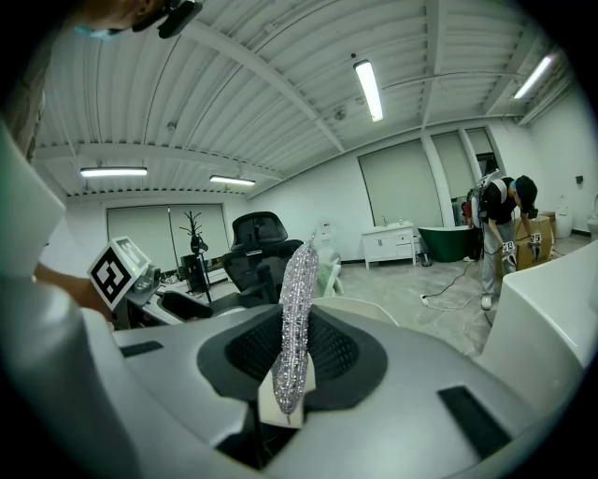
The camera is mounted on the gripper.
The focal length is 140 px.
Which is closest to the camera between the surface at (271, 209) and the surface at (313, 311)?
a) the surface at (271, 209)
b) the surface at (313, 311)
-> b)
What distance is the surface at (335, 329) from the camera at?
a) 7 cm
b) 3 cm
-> a)
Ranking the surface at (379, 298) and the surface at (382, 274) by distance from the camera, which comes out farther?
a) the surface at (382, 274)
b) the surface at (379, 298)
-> a)
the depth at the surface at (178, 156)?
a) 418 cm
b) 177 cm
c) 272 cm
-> b)
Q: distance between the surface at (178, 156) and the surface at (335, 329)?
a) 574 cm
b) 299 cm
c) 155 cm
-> b)
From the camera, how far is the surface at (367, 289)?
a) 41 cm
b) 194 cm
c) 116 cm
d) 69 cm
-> b)
